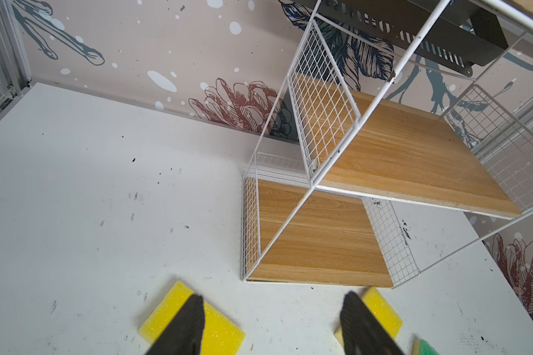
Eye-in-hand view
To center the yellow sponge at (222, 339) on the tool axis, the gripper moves 0.061 meters left and 0.248 meters down.
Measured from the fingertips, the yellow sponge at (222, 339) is 0.286 meters away.
